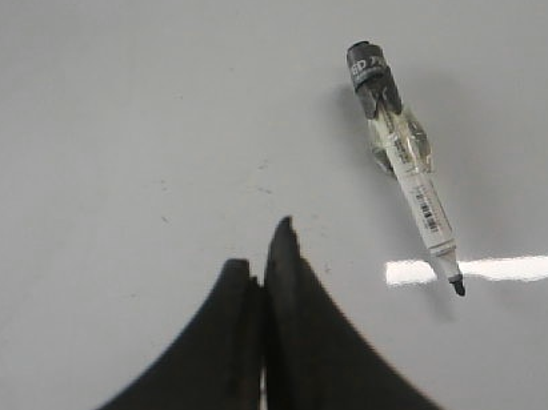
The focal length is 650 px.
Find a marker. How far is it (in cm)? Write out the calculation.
Pixel: (396, 135)
Edges: (349, 49), (455, 251)
Apparent span = √((455 − 349)² + (251 − 49)²) = 228 px
Actual span ≈ 11.4 cm
Depth = focal length × actual span ÷ apparent span = 650 × 11.4 ÷ 228 = 32.5 cm
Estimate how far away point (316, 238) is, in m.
0.347
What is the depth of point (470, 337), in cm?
32.6
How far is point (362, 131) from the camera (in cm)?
35.9
